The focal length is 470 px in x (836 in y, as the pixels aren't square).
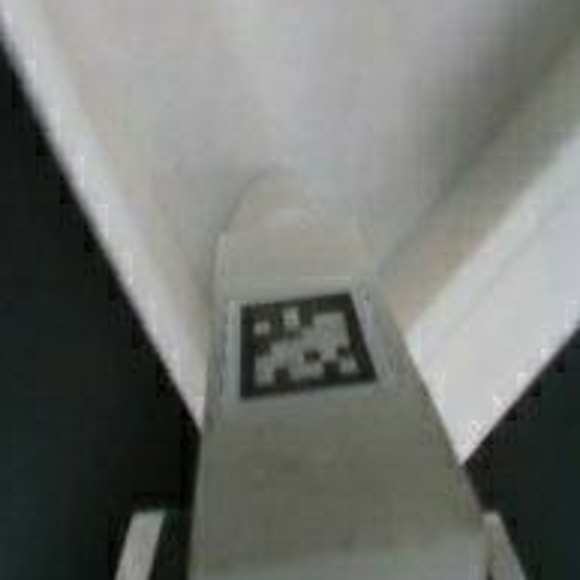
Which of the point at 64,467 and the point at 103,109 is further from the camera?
the point at 64,467

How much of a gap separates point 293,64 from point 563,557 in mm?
138

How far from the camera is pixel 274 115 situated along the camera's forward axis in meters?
0.129

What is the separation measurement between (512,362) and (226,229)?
0.077 metres

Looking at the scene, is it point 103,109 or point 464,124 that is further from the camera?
point 464,124

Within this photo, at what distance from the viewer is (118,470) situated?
14.3 centimetres

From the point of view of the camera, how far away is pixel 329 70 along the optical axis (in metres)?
0.129

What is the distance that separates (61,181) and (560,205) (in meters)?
0.126

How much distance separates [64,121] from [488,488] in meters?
0.142

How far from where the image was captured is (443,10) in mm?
130

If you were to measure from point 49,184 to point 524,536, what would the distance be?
0.164 m

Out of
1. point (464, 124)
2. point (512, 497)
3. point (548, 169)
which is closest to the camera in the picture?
point (548, 169)

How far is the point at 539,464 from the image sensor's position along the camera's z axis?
163mm

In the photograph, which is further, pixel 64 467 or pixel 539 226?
pixel 64 467

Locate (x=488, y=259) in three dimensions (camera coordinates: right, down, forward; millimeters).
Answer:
(48, -4, 116)

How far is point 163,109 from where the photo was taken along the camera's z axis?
0.408ft

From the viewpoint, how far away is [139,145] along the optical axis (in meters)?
0.125

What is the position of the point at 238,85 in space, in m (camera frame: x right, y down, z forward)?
(-0.014, -0.031, 0.126)

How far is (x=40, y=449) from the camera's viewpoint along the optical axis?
0.454 ft

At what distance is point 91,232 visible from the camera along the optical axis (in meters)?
0.129

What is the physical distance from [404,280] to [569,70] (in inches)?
2.09

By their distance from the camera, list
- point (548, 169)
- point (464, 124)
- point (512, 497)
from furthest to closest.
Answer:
point (512, 497), point (464, 124), point (548, 169)

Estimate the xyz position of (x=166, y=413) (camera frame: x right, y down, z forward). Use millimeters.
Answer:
(-37, 21, 141)
